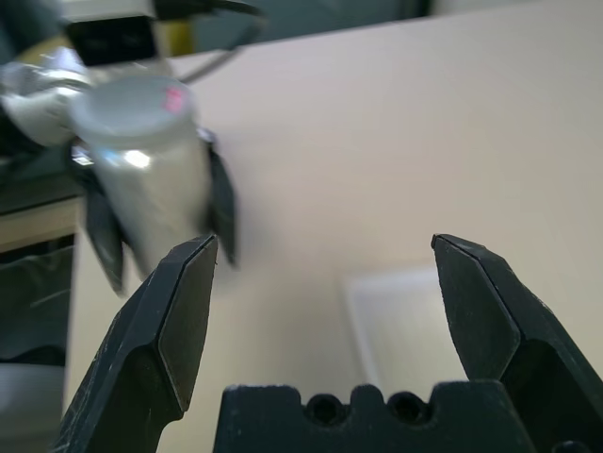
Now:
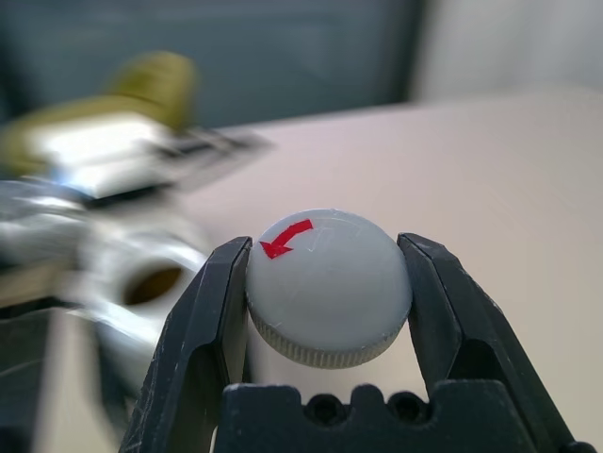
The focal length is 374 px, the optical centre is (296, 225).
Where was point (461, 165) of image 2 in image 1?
[479, 76]
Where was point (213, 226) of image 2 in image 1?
[222, 137]
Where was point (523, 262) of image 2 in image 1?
[534, 164]
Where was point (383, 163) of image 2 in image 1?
[397, 77]
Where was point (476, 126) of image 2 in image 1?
[500, 39]
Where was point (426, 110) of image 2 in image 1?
[447, 25]
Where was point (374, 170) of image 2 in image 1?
[386, 83]
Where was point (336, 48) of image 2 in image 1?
out of view
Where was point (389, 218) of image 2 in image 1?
[399, 126]
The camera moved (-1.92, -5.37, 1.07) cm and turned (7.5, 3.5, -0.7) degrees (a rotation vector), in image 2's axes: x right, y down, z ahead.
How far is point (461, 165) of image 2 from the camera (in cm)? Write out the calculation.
In image 1: (479, 76)
Lens distortion: small
With the camera's turn undone = (479, 76) rotated by (-7.5, -3.5, 0.7) degrees = (446, 135)
Parallax in y = 135 - 165 = -30 px
Pixels from centre = 135 - 225 = -90 px
Depth = (focal length * move down - pixels from centre * move ahead) / parallax = (374 * (-5.37) - (-90) * 1.07) / (-30) = (-2008.38 - (-96.3)) / (-30) = -1912.08 / (-30) = 63.7 cm
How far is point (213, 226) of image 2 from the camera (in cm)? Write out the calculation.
In image 1: (222, 137)
Lens distortion: small
With the camera's turn undone = (222, 137) rotated by (-7.5, -3.5, 0.7) degrees = (201, 186)
Parallax in y = 186 - 226 = -40 px
Pixels from centre = 186 - 225 = -39 px
Depth = (focal length * move down - pixels from centre * move ahead) / parallax = (374 * (-5.37) - (-39) * 1.07) / (-40) = (-2008.38 - (-41.73)) / (-40) = -1966.65 / (-40) = 49.2 cm
